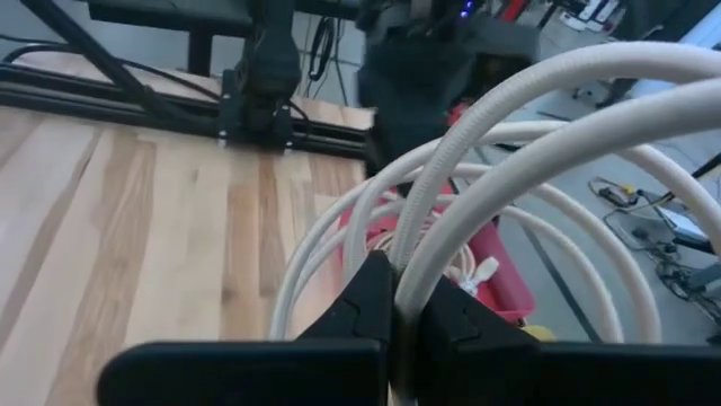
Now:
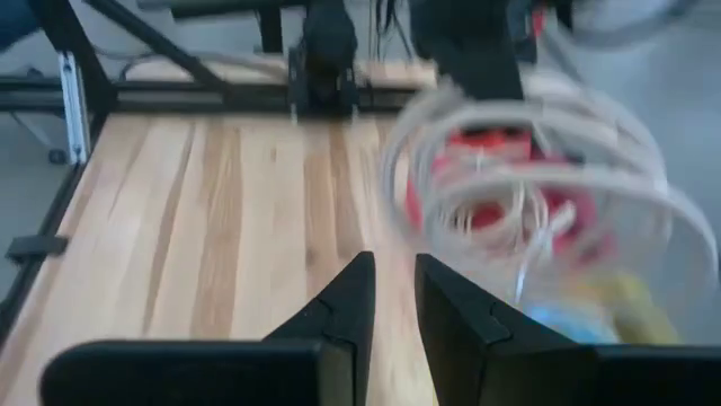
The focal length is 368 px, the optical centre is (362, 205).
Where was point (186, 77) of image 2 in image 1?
[101, 77]
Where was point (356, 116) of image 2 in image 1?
[288, 148]
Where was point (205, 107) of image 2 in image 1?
[117, 114]
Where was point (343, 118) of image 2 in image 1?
[274, 149]
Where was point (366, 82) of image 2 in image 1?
[302, 115]
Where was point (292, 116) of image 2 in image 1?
[219, 139]
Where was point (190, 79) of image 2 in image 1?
[107, 81]
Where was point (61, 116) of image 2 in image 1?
out of view
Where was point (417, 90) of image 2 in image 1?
[352, 132]
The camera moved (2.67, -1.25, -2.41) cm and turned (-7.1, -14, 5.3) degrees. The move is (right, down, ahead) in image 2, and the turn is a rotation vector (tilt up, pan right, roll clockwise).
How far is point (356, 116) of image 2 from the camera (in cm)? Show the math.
In image 1: (288, 148)
Lens distortion: small
Without the rotation = (288, 148) rotated by (7.1, 14, -5.3) degrees = (371, 105)
Shift in x = 371 - 356 = 15 px
Pixels from centre = 371 - 362 = 9 px
Depth = (focal length * move right - pixels from centre * move ahead) / shift = (368 * 2.67 - 9 * (-2.41)) / 15 = (982.56 - (-21.69)) / 15 = 1004.25 / 15 = 67.0 cm
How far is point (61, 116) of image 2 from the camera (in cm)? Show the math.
In image 1: out of view, so can't triangulate
Estimated depth ~ 60.2 cm
